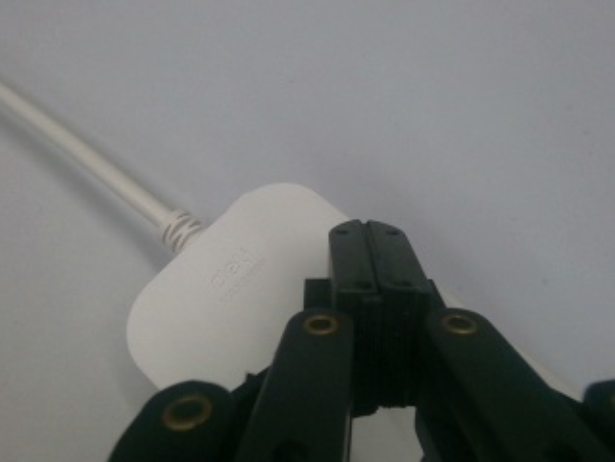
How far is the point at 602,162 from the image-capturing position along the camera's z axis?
6.91 inches

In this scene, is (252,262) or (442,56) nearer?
(252,262)

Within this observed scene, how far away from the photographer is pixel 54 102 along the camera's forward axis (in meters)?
0.179

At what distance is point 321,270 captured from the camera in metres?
0.109

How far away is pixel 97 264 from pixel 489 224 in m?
0.146

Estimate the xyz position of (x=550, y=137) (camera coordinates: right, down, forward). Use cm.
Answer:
(10.7, -4.1, 18.0)

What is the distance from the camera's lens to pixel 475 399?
5.5 cm

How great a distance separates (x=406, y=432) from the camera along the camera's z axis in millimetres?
97

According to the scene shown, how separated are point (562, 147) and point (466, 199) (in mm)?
55

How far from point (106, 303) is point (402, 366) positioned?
0.355ft

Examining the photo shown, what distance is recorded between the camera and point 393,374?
76 mm

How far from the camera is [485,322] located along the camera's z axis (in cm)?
7.2

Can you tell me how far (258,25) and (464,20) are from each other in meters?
0.105

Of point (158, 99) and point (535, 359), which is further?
point (158, 99)

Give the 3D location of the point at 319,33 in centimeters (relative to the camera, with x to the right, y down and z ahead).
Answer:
(0.6, -9.6, 20.3)

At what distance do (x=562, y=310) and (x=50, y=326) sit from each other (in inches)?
6.93

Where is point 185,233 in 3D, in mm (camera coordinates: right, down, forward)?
(-38, 1, 130)

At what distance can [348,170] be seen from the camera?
17.0cm

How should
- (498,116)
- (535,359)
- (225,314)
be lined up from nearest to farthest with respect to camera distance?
1. (225,314)
2. (535,359)
3. (498,116)

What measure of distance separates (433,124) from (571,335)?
99 mm

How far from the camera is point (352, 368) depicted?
62 mm

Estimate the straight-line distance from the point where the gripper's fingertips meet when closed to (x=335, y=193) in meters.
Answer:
0.057

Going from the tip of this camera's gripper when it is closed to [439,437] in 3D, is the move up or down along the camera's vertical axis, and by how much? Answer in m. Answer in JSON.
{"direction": "down", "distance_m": 0.027}

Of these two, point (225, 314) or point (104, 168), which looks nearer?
point (225, 314)

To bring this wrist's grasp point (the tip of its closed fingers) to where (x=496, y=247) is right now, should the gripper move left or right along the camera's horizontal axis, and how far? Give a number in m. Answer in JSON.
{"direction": "right", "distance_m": 0.061}

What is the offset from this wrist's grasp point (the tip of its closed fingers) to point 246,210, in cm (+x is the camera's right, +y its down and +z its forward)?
(-2.9, -1.2, 1.1)

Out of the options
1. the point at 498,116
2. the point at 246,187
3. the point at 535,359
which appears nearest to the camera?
the point at 535,359
